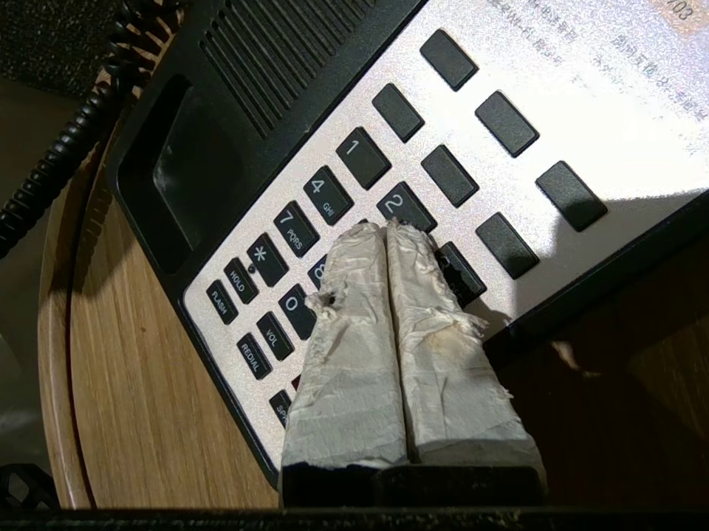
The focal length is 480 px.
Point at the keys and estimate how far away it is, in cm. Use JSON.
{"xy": [326, 196], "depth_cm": 13.7}
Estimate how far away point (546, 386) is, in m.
0.151
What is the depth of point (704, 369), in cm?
13.1
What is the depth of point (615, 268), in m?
0.101
